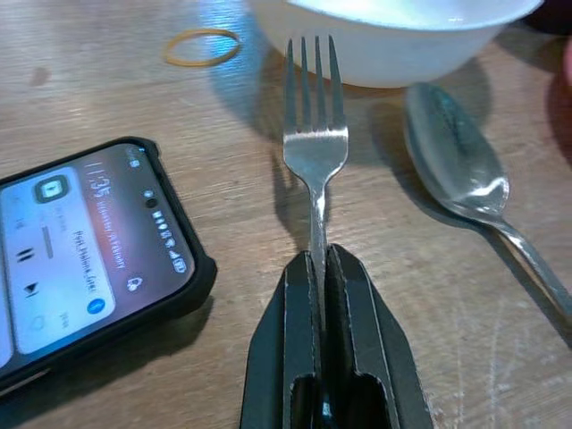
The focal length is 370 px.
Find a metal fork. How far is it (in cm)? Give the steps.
Position in the image: (315, 147)
Endpoints: (290, 168), (340, 168)
Size in pixels = 340 - 290 = 50 px
Real size ≈ 1.7 cm
Distance from the camera = focal length × real size / size in pixels = 370 × 1.7 / 50 = 12.6 cm
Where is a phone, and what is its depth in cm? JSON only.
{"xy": [104, 258], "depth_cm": 10.9}
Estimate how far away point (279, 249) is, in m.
0.130
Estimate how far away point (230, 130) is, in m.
0.162
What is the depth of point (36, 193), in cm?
12.1
